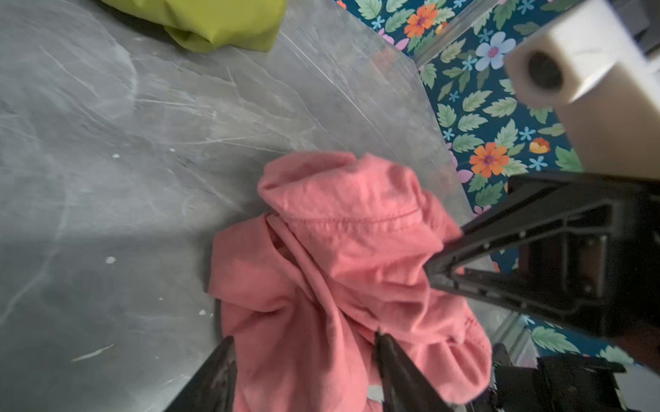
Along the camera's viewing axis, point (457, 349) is 6.3 in out.
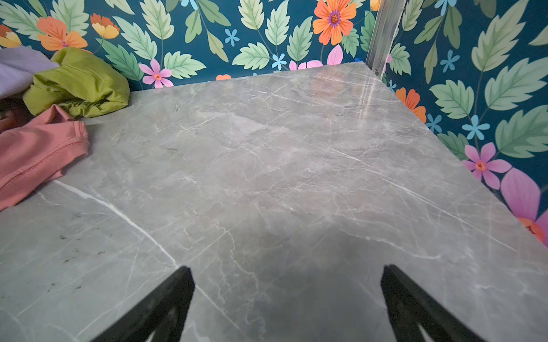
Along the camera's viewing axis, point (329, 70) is 15.7 in out.
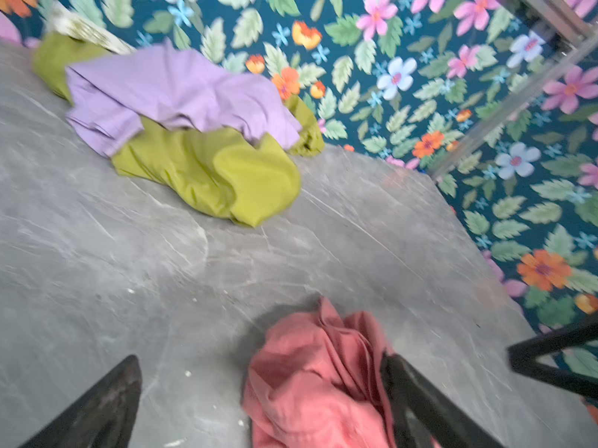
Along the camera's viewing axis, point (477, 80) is 27.5 in out.
